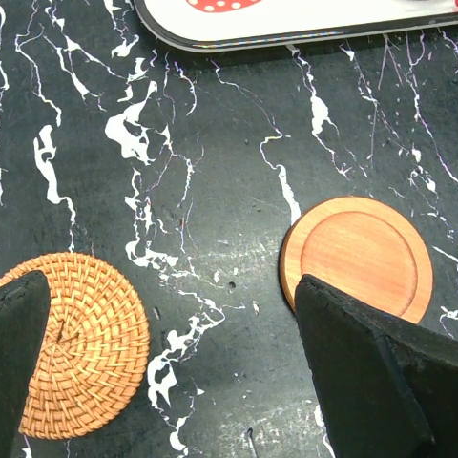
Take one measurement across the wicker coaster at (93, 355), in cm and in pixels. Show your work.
Real span ≈ 9.6 cm
Edges: (60, 253), (93, 429)
Span in the image = √((93 - 60)² + (429 - 253)²) = 179 px
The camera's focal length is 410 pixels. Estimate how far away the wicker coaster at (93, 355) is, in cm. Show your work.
Depth = focal length × real span / span in the image = 410 × 9.6 / 179 = 22.0 cm
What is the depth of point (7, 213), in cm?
24.5
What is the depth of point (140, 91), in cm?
26.8
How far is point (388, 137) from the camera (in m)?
0.268
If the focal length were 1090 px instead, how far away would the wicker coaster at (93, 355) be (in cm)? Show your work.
Depth = focal length × real span / span in the image = 1090 × 9.6 / 179 = 58.5 cm
